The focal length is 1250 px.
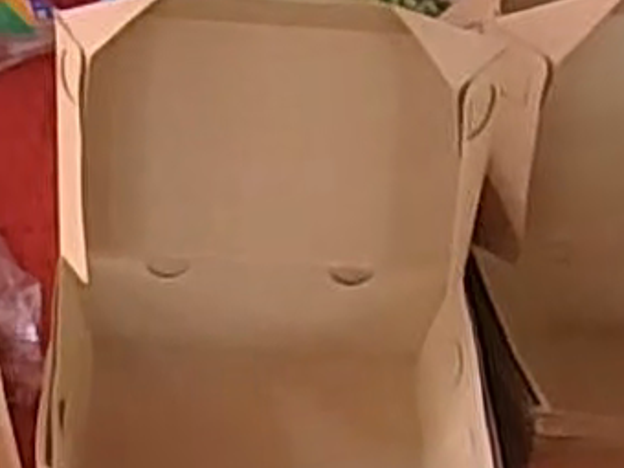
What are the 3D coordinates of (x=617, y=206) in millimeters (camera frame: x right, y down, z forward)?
(111, -11, 480)

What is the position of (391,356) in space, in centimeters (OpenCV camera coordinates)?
(2.8, 4.5, 47.0)

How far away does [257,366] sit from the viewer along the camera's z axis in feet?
1.54

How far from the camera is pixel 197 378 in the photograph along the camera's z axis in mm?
469

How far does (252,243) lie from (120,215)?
0.05 m

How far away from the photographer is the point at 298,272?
1.465 feet

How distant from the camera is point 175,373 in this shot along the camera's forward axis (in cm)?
46.9

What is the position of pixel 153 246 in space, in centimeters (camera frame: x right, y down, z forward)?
(-5.5, 0.5, 43.0)

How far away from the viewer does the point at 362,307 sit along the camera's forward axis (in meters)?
0.46

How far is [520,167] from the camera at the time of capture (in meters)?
0.44

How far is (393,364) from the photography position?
47.2 cm

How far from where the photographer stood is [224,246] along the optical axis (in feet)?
1.43

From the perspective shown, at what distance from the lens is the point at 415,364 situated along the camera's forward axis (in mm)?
472
